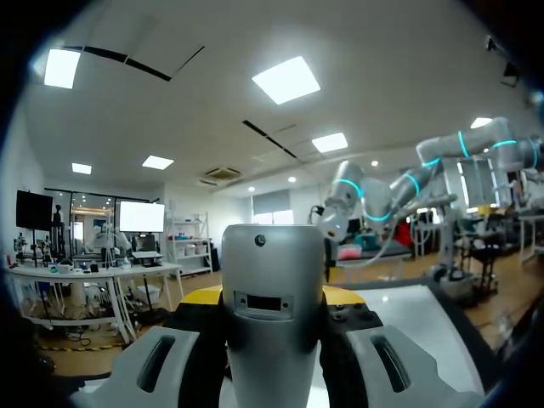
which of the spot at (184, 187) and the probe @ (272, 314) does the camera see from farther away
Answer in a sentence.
Depth comparison of the spot at (184, 187) and the probe @ (272, 314): the farther is the spot at (184, 187).
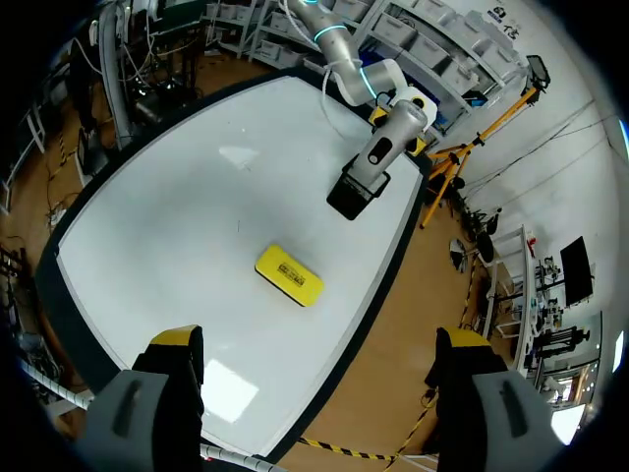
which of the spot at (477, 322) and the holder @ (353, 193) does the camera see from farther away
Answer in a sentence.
Depth comparison of the spot at (477, 322) and the holder @ (353, 193): the farther is the spot at (477, 322).
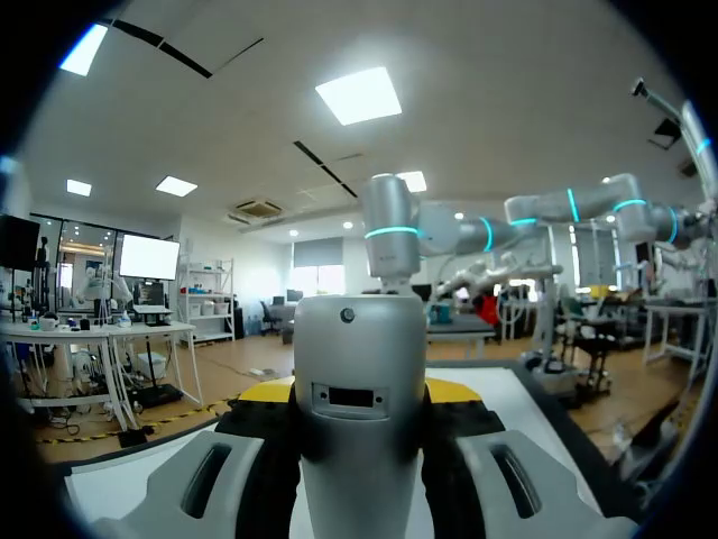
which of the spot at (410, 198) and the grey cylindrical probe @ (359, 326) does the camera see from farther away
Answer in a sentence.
Depth comparison of the spot at (410, 198) and the grey cylindrical probe @ (359, 326): the farther is the spot at (410, 198).
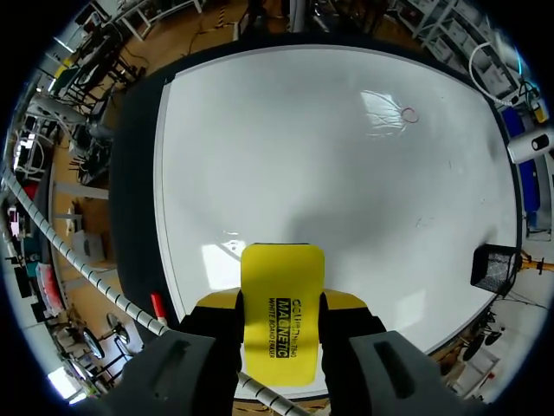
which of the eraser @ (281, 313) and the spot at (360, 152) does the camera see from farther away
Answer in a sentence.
Depth comparison of the eraser @ (281, 313) and the spot at (360, 152): the farther is the spot at (360, 152).
